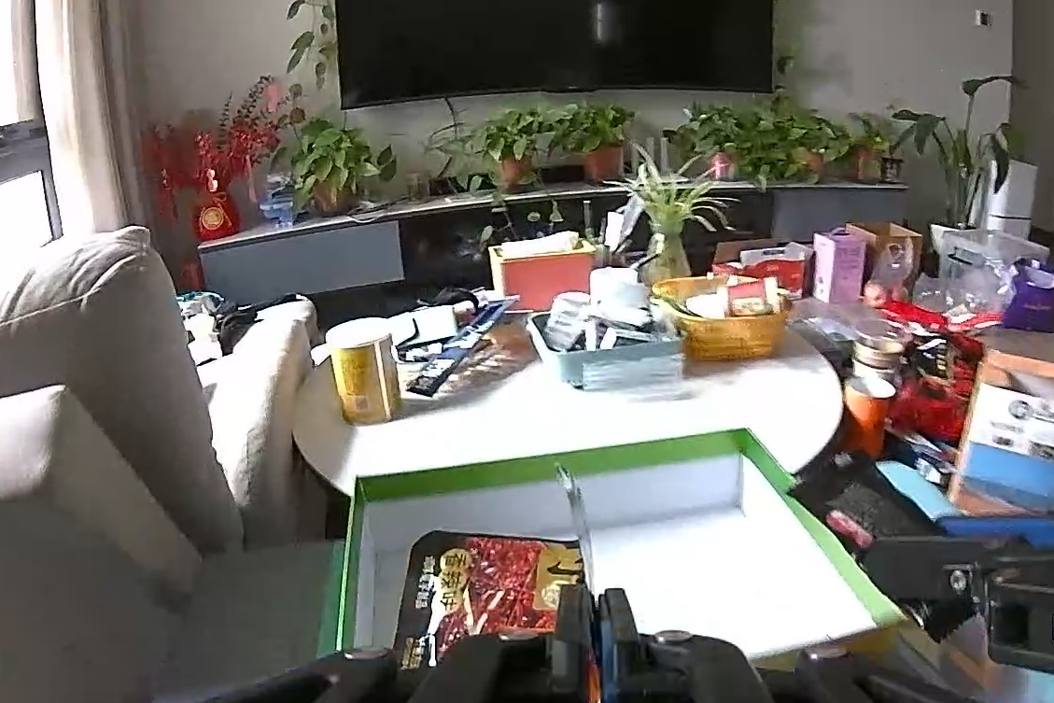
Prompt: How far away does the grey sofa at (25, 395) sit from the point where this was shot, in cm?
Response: 33.4 cm

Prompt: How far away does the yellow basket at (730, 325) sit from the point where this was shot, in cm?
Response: 96.5 cm

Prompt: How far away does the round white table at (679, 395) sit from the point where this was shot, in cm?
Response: 90.6 cm

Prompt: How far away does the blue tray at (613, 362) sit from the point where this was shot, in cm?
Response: 88.7 cm

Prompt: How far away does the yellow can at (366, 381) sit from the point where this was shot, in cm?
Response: 84.2 cm

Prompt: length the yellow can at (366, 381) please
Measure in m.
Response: 0.130 m

